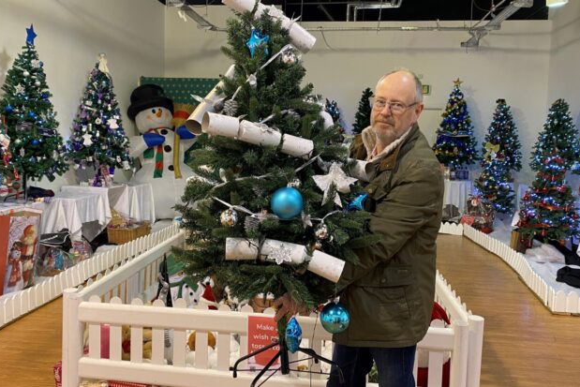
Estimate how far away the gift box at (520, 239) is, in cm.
637.5
